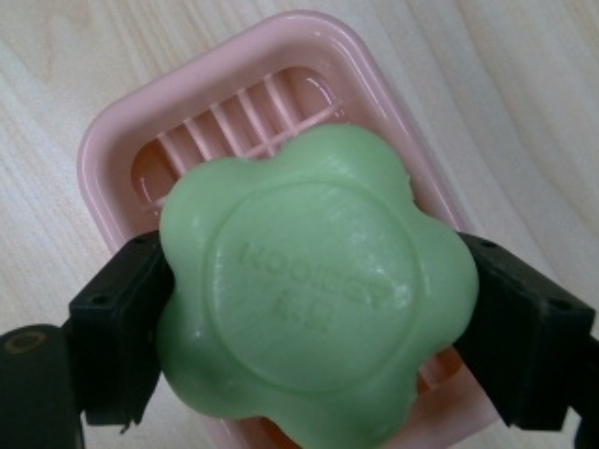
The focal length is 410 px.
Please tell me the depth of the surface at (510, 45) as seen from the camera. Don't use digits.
fourteen centimetres
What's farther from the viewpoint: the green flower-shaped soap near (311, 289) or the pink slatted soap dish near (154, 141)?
the pink slatted soap dish
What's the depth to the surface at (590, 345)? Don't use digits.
seven centimetres
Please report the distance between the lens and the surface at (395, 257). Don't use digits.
seven centimetres
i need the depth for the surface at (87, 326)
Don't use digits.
six centimetres
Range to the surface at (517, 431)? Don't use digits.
fourteen centimetres
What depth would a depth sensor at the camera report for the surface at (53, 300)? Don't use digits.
thirteen centimetres
